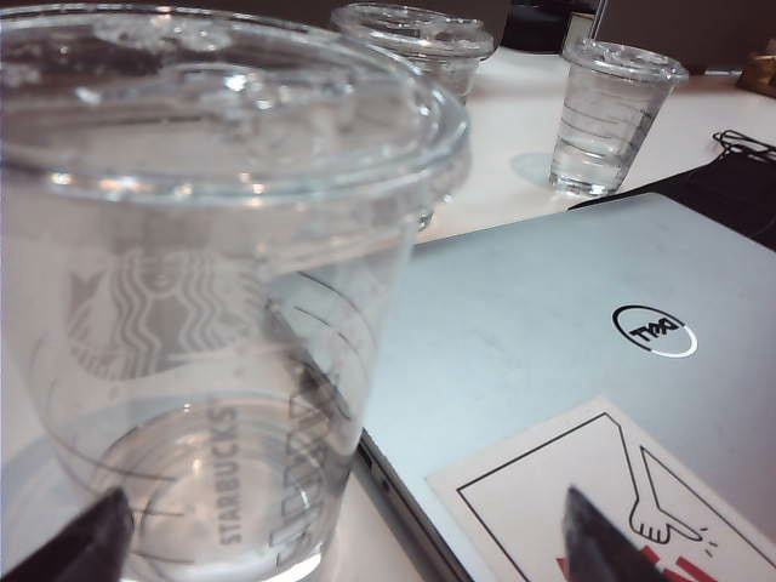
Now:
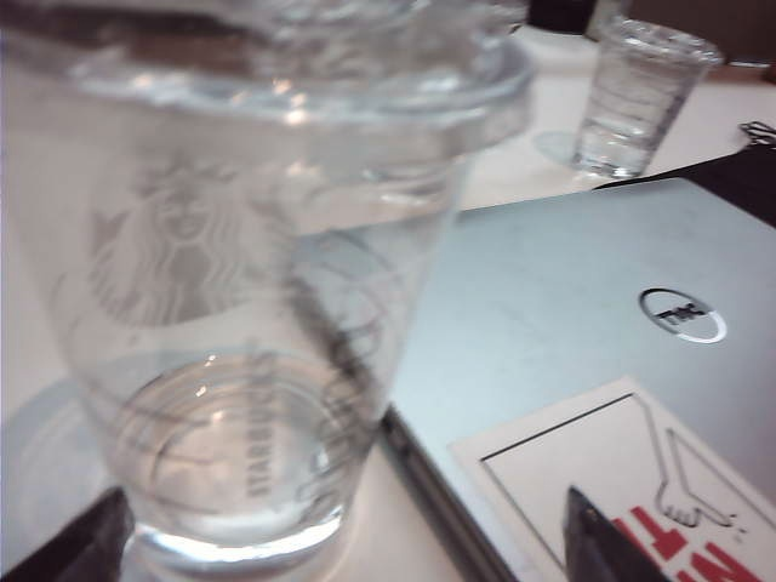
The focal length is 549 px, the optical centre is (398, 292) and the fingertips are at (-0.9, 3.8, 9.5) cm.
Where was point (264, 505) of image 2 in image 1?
[239, 552]
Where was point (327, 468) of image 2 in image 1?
[301, 510]
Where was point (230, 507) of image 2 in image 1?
[203, 555]
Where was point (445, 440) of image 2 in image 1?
[422, 472]
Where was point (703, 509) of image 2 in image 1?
[674, 525]
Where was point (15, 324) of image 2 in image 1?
out of view
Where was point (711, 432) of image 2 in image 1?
[682, 447]
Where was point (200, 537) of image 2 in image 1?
out of view
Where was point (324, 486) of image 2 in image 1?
[297, 529]
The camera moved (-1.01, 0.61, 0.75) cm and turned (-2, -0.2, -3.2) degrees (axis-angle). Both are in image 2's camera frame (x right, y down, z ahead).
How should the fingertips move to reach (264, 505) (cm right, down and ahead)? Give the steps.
Same point in image 1: (239, 552)
Lens distortion: small
With the camera's turn undone = (239, 552) rotated by (2, 0.2, 3.2) degrees = (230, 520)
Parallax in x = 230 - 264 = -34 px
Pixels from centre = 230 - 398 = -168 px
Depth = (focal length * move right - pixels from centre * move ahead) / parallax = (549 * (-1.01) - (-168) * 0.75) / (-34) = (-554.49 - (-126)) / (-34) = -428.49 / (-34) = 12.6 cm
Right of the camera = (x - centre x) * depth / focal length = (264 - 398) * 12.6 / 549 = -3.1 cm
Down from the camera = (y - centre y) * depth / focal length = (505 - 292) * 12.6 / 549 = 4.9 cm
From the fingertips = (right, down, depth) - fingertips = (-3.1, 4.9, 12.6) - (-0.9, 3.8, 9.5) = (-2.2, 1.1, 3.1) cm
Between the fingers? no
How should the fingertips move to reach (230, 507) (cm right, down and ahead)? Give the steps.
Same point in image 1: (203, 555)
Lens distortion: small
With the camera's turn undone = (203, 555) rotated by (2, 0.2, 3.2) degrees = (195, 521)
Parallax in x = 195 - 230 = -35 px
Pixels from centre = 195 - 398 = -203 px
Depth = (focal length * move right - pixels from centre * move ahead) / parallax = (549 * (-1.01) - (-203) * 0.75) / (-35) = (-554.49 - (-152.25)) / (-35) = -402.24 / (-35) = 11.5 cm
Right of the camera = (x - centre x) * depth / focal length = (230 - 398) * 11.5 / 549 = -3.5 cm
Down from the camera = (y - centre y) * depth / focal length = (507 - 292) * 11.5 / 549 = 4.5 cm
From the fingertips = (right, down, depth) - fingertips = (-3.5, 4.5, 11.5) - (-0.9, 3.8, 9.5) = (-2.6, 0.7, 2.0) cm
Between the fingers? maybe
